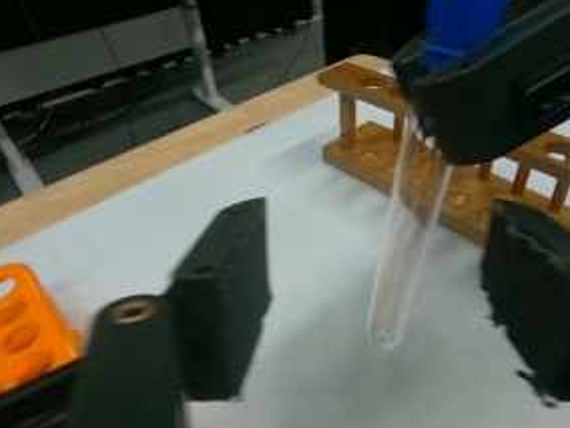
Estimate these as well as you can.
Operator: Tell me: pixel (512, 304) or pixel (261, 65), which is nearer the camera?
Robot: Pixel (512, 304).
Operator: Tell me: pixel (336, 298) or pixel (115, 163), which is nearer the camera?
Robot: Pixel (336, 298).
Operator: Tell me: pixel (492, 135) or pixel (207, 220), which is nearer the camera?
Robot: Pixel (492, 135).
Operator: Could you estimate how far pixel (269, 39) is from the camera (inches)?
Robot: 96.5 inches.
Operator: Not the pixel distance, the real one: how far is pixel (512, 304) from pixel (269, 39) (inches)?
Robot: 101.1 inches.
